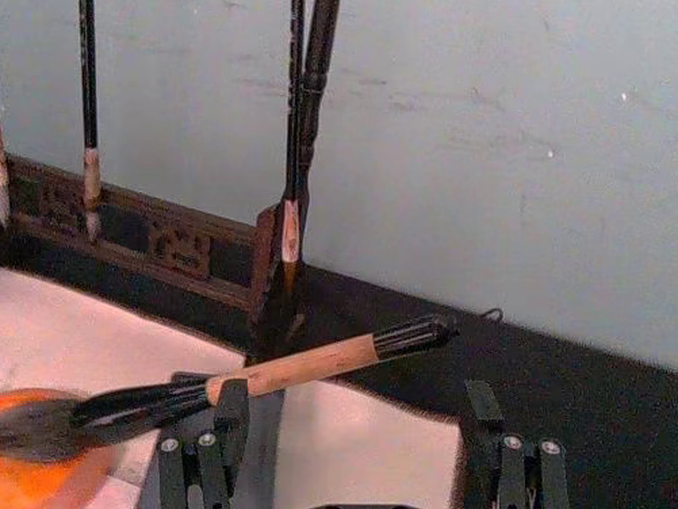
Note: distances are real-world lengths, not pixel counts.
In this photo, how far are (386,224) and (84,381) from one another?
0.270 metres

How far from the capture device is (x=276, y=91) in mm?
455

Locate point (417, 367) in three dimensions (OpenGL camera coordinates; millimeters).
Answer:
(58, -84, -402)

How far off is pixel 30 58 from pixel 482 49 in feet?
1.439

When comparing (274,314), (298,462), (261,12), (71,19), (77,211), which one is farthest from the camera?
(71,19)

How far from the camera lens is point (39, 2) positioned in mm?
487

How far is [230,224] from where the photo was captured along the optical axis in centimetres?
33.3

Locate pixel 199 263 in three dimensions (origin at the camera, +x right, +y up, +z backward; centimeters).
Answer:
(-9.3, -0.6, -35.4)

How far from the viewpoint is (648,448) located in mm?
366

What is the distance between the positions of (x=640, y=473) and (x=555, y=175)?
0.705 ft

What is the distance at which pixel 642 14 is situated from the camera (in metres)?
0.353

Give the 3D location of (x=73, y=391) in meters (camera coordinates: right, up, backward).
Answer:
(-0.166, -0.086, -0.333)

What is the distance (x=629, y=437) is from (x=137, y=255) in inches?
14.25

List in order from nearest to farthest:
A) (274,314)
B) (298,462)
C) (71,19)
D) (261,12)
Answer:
(298,462) < (274,314) < (261,12) < (71,19)

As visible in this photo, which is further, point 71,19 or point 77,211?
point 71,19

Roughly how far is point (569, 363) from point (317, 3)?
338 millimetres

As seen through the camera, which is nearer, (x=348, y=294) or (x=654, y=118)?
(x=654, y=118)

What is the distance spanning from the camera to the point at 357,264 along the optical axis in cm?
50.5

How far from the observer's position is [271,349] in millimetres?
348

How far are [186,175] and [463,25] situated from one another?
29.3 centimetres

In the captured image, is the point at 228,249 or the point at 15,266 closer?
the point at 228,249

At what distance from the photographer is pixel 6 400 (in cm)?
28.7

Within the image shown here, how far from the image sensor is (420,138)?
436 mm
